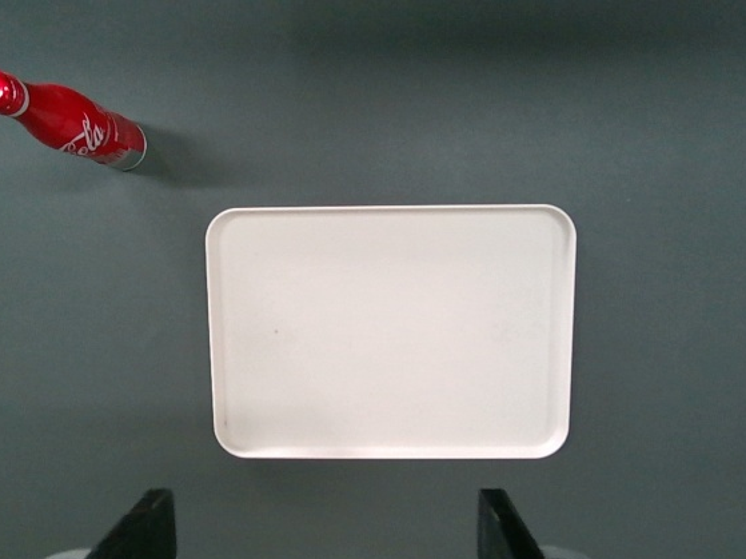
With the gripper opened to 15 centimeters, will the tray fit between the fingers? Answer yes or no. Answer: no
Before I go further, how long is the tray in centimetres? Answer: 38.1
Would you say the bottle or the tray is farther from the camera? Answer: tray
Compute the norm of the vector from the tray at x=381, y=332 to the bottle at x=58, y=114. Measure in centimetres. Answer: 34.5
